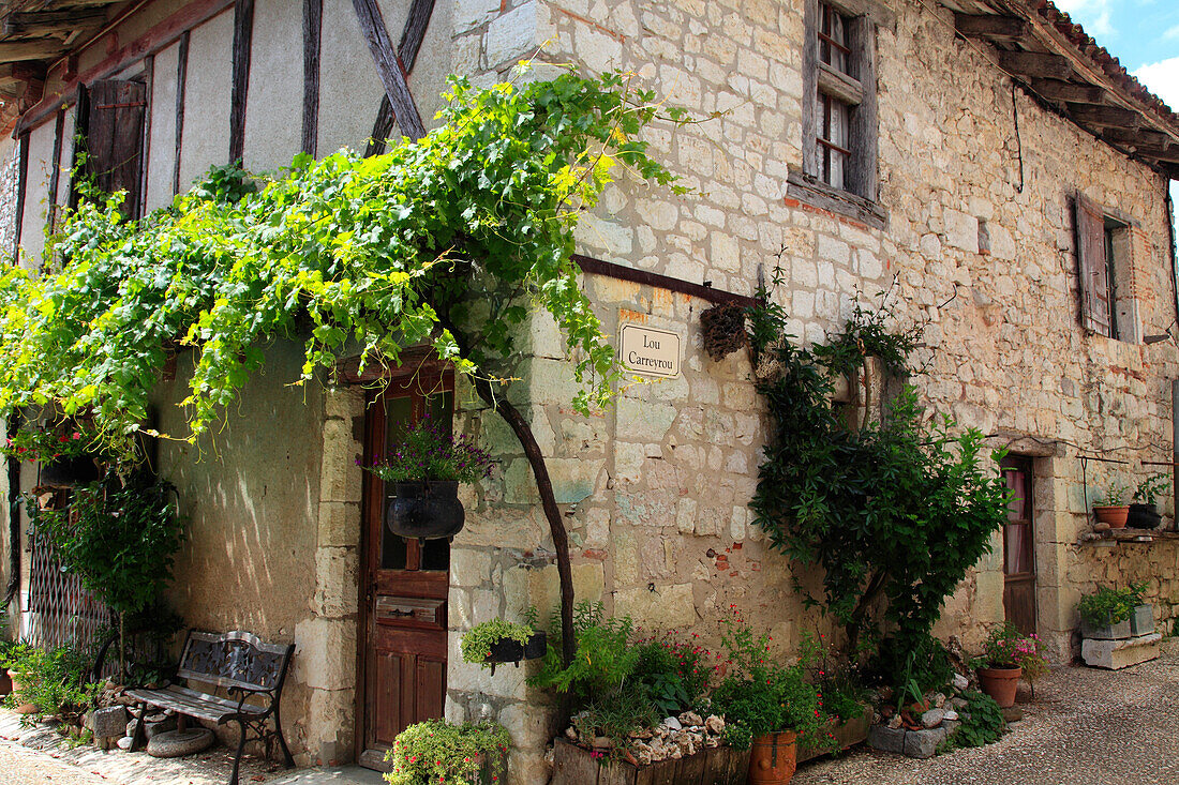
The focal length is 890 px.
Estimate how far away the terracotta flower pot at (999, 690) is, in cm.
518.4
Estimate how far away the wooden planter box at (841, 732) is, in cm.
447.7
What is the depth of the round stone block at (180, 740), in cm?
473.4
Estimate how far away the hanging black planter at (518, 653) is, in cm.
338.1
